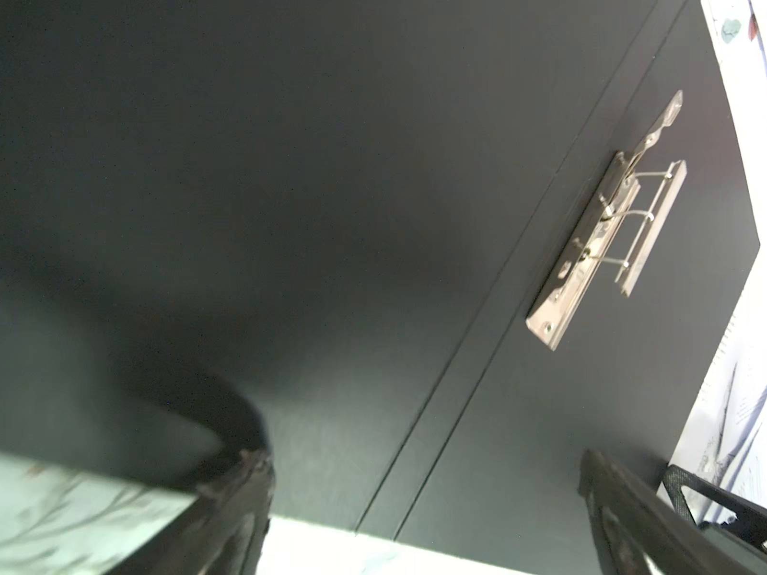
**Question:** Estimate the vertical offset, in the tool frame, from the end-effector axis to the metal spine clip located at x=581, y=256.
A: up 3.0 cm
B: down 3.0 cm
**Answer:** A: up 3.0 cm

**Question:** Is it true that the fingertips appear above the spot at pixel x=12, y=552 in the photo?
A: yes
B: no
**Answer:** A: yes

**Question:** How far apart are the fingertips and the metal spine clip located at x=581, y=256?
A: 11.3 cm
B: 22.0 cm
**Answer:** A: 11.3 cm

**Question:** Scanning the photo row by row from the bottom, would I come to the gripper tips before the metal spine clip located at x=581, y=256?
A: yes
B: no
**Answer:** A: yes

